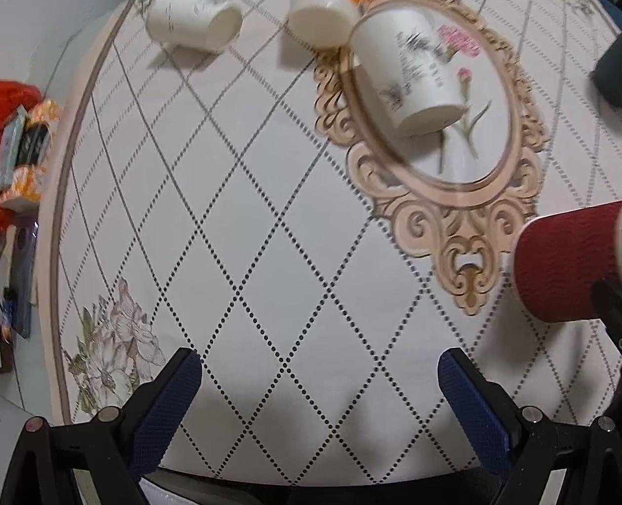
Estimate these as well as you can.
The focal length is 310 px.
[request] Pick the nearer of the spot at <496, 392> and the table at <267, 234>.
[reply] the spot at <496, 392>
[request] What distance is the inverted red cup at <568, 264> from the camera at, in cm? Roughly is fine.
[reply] ~13 cm
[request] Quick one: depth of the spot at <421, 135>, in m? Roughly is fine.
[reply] ~0.21 m
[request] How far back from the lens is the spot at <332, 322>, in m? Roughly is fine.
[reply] ~0.20 m
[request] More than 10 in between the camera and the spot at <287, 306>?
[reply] no
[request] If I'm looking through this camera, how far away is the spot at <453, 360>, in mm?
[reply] ~98 mm
